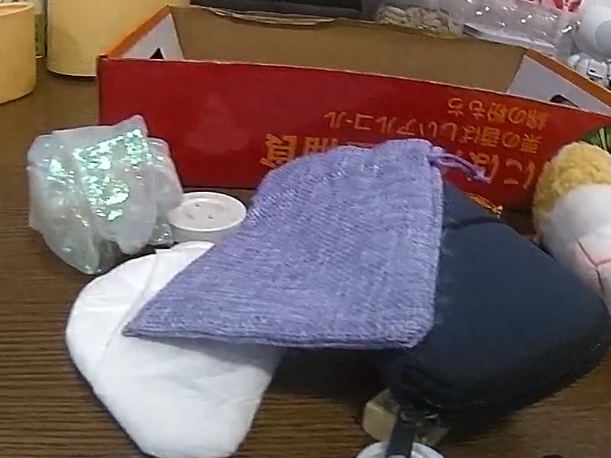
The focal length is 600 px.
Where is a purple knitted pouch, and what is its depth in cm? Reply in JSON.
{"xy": [334, 256], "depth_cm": 20.9}
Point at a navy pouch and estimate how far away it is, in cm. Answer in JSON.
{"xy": [521, 329], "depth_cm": 16.3}
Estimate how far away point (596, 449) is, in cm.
19.1
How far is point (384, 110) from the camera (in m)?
0.298
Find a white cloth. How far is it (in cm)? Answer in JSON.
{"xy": [185, 401], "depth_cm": 16.9}
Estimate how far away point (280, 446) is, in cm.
17.8
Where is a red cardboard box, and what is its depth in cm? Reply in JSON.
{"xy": [239, 92], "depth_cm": 28.3}
